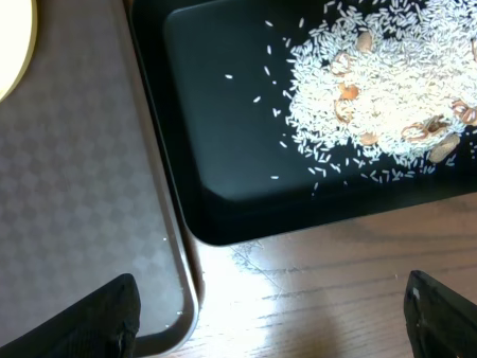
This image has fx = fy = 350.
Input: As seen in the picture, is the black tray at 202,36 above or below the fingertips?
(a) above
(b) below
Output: a
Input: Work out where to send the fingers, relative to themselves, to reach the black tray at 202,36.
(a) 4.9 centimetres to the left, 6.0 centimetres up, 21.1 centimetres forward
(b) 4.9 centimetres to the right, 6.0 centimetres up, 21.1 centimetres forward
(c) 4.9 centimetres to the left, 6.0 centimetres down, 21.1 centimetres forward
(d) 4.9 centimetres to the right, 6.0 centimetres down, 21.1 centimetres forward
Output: a
